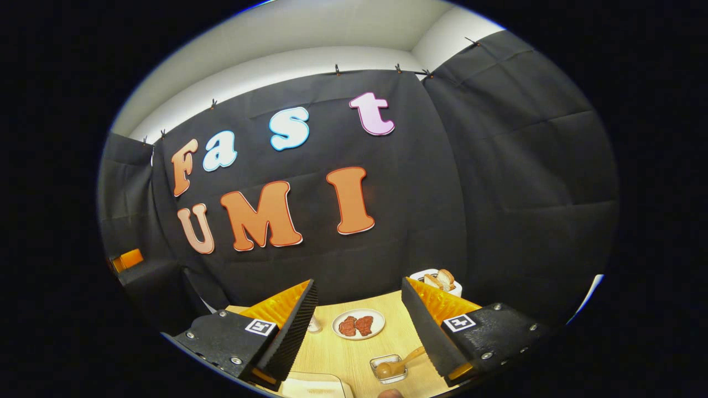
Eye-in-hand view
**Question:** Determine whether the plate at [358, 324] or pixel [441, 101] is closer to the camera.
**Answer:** plate at [358, 324]

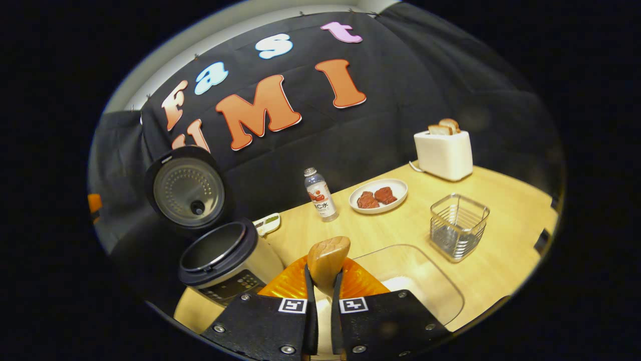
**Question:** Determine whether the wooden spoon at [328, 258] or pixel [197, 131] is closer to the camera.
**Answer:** wooden spoon at [328, 258]

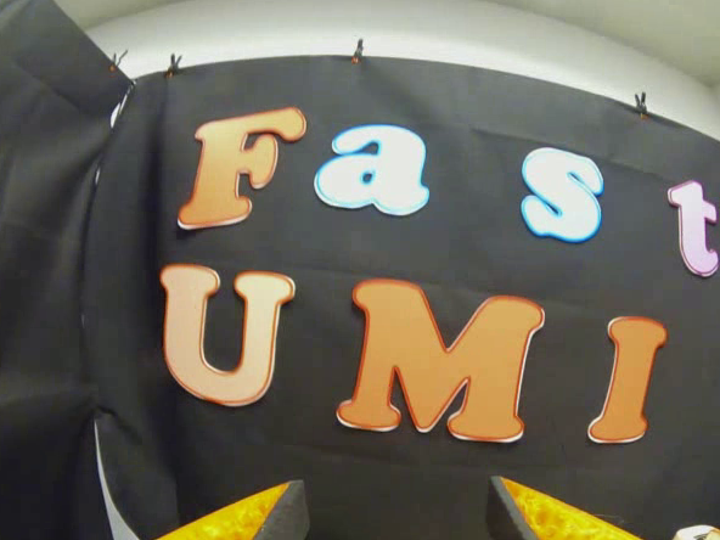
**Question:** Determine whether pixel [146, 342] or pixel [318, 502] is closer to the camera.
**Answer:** pixel [318, 502]

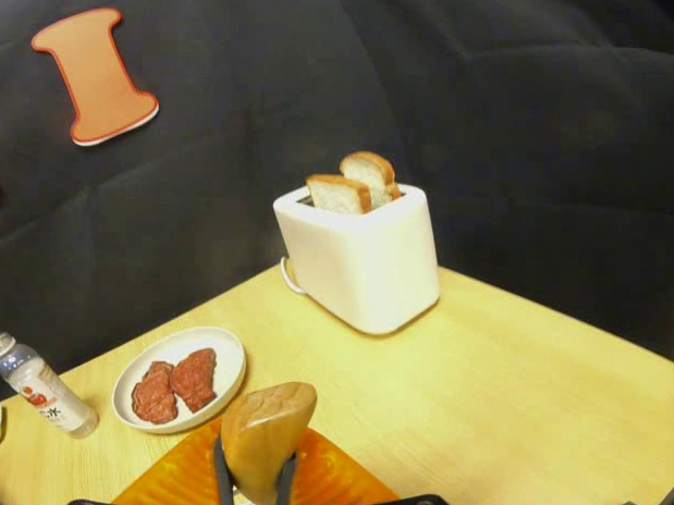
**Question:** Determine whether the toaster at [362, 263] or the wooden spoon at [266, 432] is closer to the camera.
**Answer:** wooden spoon

